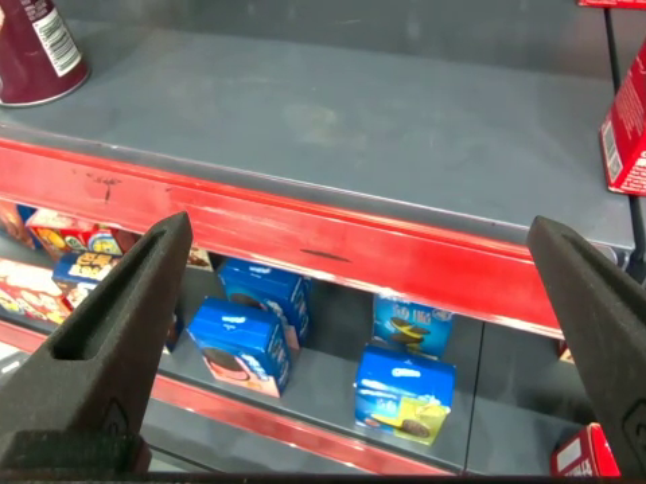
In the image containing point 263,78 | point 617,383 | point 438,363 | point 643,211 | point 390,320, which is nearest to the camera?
point 617,383

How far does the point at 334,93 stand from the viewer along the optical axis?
11.14 inches

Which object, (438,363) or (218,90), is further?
(438,363)

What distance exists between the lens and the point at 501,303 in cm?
21.4

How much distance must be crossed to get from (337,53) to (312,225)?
0.156m

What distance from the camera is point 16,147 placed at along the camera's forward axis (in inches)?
10.61

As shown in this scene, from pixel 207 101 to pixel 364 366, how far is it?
31.0 centimetres

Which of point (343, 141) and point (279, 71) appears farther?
point (279, 71)

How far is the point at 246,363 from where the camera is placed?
0.549 metres

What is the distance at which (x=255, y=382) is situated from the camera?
22.93 inches

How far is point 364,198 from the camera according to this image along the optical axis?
0.222 metres

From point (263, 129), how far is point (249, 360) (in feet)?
1.163

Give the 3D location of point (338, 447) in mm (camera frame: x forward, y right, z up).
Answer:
(566, 20, -265)

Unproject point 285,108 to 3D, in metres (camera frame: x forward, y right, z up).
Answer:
(0.275, -0.023, 0.084)

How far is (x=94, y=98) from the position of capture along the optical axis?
29.7 centimetres

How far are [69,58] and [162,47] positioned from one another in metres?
0.069

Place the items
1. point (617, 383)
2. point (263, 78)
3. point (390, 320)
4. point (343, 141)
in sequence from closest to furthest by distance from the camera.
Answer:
point (617, 383) < point (343, 141) < point (263, 78) < point (390, 320)

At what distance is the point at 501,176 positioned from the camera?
225 millimetres

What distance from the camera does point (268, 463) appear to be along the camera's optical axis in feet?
2.108

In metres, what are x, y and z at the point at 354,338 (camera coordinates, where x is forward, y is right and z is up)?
(0.631, 0.046, -0.138)

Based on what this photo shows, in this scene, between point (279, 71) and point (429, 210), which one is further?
point (279, 71)

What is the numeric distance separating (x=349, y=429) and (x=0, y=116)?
481 millimetres

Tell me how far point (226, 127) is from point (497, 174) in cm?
15.8
